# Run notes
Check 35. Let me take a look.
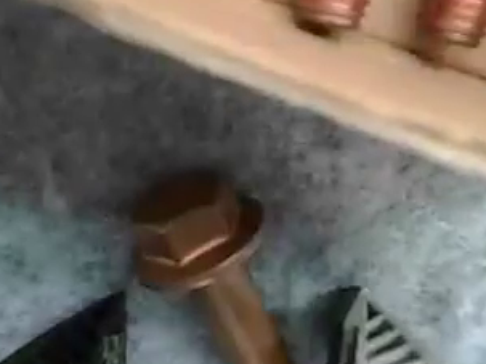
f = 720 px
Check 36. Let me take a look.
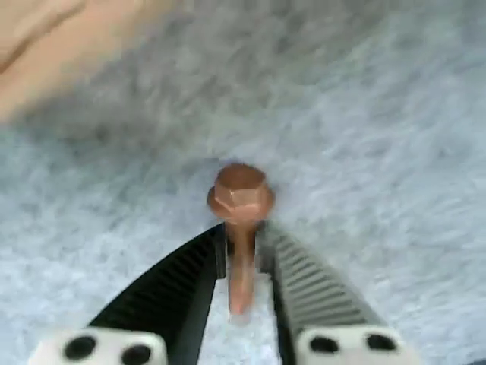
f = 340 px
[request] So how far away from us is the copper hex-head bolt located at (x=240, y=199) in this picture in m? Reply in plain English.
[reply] The photo places the copper hex-head bolt located at (x=240, y=199) at a depth of 0.101 meters.
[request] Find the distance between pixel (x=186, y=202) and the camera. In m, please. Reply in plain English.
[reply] The depth of pixel (x=186, y=202) is 0.115 meters.
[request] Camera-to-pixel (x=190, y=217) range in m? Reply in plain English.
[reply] In camera coordinates, pixel (x=190, y=217) has a depth of 0.120 meters.
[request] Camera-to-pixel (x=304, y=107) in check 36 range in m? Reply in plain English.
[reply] The camera sees pixel (x=304, y=107) in check 36 at a depth of 0.095 meters.
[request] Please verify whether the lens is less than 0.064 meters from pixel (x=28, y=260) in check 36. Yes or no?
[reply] No.
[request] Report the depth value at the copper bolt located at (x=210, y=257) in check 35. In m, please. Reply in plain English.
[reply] The distance from the camera to the copper bolt located at (x=210, y=257) in check 35 is 0.097 meters.
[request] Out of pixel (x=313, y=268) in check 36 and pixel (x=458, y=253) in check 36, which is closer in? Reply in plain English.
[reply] Looking at pixel (x=313, y=268) in check 36 and pixel (x=458, y=253) in check 36, what sits nearer the lens is pixel (x=313, y=268) in check 36.
